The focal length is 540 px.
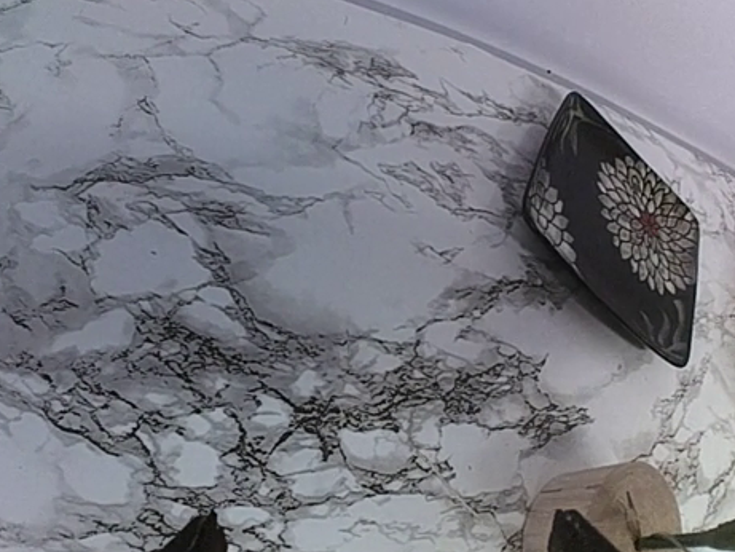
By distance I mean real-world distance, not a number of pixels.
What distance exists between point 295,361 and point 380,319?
55 millimetres

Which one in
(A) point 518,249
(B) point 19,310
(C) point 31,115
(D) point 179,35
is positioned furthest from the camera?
(A) point 518,249

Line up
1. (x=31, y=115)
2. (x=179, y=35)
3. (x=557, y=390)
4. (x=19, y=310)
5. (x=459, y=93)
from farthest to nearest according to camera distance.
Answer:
(x=459, y=93) > (x=557, y=390) > (x=179, y=35) > (x=31, y=115) > (x=19, y=310)

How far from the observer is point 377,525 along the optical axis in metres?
0.24

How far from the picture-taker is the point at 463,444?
28.4cm

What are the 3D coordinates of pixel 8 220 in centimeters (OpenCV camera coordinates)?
(-17.3, -2.5, 21.9)

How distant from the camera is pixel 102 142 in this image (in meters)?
0.26

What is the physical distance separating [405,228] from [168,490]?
0.20 metres

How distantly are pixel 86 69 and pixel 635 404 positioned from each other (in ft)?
1.41

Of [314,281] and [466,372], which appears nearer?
[314,281]

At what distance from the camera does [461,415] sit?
291mm

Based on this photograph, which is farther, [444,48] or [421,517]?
[444,48]

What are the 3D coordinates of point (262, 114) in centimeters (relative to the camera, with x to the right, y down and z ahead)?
(-6.3, -9.7, 30.9)

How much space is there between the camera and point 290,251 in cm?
28.3

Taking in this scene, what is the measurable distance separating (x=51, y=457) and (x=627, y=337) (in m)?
0.39

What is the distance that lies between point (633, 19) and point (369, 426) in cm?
45.8

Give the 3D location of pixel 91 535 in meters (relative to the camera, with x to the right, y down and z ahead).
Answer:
(-0.116, 0.109, 0.188)

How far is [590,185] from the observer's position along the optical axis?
0.42 metres

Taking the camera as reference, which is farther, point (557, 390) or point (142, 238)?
point (557, 390)

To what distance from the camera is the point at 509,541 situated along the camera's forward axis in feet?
0.89

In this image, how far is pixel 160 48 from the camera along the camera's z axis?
0.29 metres

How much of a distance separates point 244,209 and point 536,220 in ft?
0.63

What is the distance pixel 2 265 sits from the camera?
211mm
